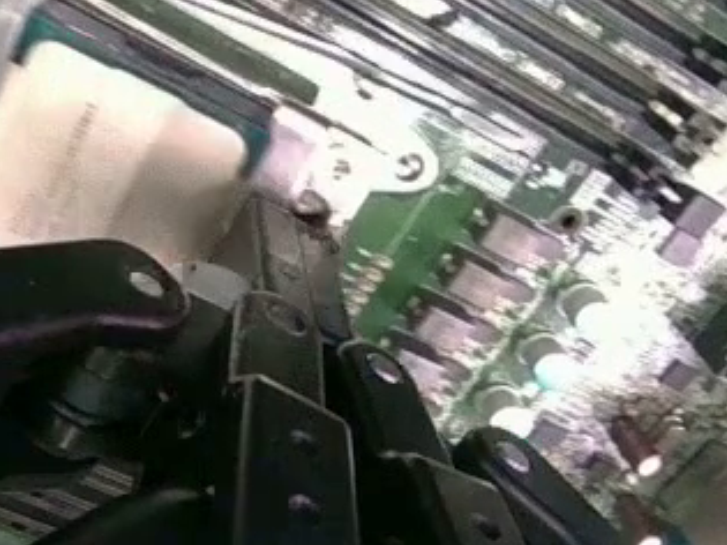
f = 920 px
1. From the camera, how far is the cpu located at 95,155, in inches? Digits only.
6
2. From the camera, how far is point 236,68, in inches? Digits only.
6
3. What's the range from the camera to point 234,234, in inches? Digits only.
6
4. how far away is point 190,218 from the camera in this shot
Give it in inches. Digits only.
6
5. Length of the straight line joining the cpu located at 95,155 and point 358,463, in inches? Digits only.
3
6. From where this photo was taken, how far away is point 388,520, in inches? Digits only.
4
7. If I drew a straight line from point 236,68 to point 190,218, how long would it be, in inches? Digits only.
1
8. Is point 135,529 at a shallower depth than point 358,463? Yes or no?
Yes
